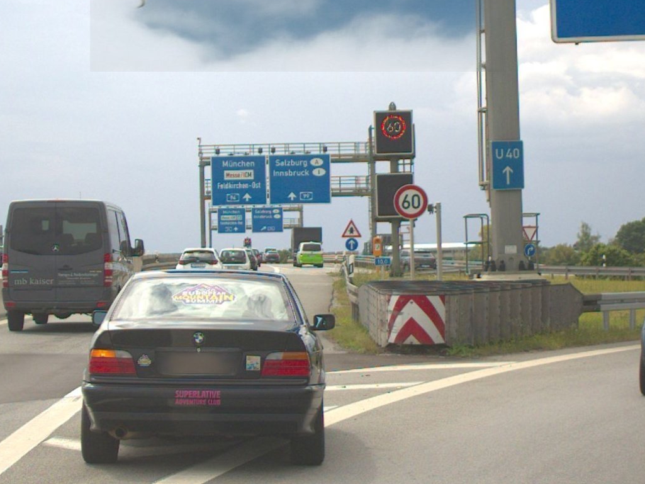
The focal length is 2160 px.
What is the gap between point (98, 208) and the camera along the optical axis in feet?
119

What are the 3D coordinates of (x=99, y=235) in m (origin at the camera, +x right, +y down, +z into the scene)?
(-3.78, -0.12, 36.39)

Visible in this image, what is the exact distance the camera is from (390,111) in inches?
3083

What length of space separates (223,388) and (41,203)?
22.8m

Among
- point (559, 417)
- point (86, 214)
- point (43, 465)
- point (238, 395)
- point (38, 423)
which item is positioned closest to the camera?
point (238, 395)

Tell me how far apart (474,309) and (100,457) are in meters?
15.8

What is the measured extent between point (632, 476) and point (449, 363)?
507 inches

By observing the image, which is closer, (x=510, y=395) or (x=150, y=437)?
(x=150, y=437)

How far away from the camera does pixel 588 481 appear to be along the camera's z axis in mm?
14384

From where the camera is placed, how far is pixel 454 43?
3950cm

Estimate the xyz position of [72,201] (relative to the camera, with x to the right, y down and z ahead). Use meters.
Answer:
(-4.23, -0.69, 36.37)

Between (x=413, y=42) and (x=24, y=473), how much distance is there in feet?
85.0

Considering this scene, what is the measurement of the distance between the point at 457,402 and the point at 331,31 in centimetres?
1894

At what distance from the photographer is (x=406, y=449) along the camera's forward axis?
53.7 ft

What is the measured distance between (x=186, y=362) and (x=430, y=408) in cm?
700

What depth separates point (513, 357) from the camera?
98.6 ft

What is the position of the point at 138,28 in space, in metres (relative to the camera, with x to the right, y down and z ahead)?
(-3.37, -3.91, 39.59)

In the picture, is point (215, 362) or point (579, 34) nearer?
point (215, 362)

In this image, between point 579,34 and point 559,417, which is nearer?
point 559,417

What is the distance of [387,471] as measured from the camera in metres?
14.7

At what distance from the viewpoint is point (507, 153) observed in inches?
1638

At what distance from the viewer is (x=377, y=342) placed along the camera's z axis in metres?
31.5

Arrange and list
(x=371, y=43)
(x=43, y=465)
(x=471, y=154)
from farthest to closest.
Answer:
(x=471, y=154) > (x=371, y=43) > (x=43, y=465)
